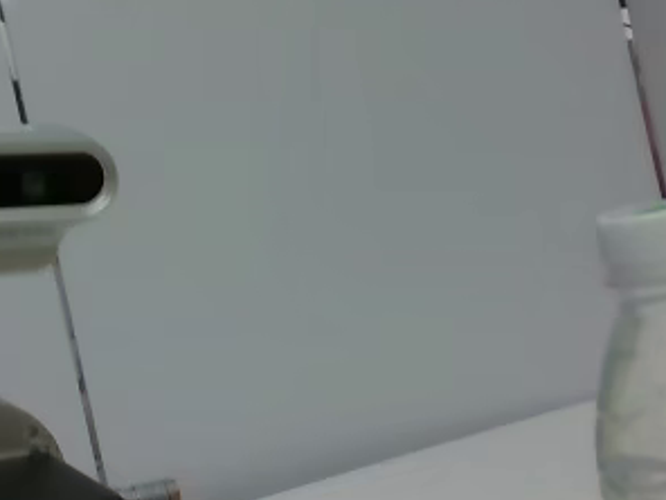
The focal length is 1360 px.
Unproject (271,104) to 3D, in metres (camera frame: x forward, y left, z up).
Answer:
(0.871, 0.040, 0.093)

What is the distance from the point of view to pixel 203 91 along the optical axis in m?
0.858

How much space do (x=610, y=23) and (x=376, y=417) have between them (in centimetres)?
31.1

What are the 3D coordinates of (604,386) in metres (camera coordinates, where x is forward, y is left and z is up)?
(0.394, -0.076, -0.038)

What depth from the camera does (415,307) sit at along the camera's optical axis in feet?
2.966

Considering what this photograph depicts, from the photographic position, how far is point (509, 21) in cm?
91.6

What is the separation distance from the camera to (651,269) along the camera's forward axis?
0.379 meters

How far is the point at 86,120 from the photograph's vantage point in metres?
0.838

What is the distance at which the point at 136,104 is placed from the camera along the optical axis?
33.32 inches

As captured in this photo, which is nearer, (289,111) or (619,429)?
(619,429)

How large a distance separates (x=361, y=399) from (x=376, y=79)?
208 mm

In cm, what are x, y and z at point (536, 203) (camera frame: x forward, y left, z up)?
(92.5, -13.6, 3.1)

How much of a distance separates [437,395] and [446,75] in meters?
0.211

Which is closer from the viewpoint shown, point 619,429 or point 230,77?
point 619,429

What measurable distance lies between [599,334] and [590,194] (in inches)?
3.71

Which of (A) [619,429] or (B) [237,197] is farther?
(B) [237,197]

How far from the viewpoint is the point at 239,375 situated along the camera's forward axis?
2.862 ft

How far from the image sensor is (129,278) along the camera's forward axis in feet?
2.789

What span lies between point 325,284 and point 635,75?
261 millimetres

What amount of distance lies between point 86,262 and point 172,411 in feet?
0.354

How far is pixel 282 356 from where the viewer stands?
2.886 ft
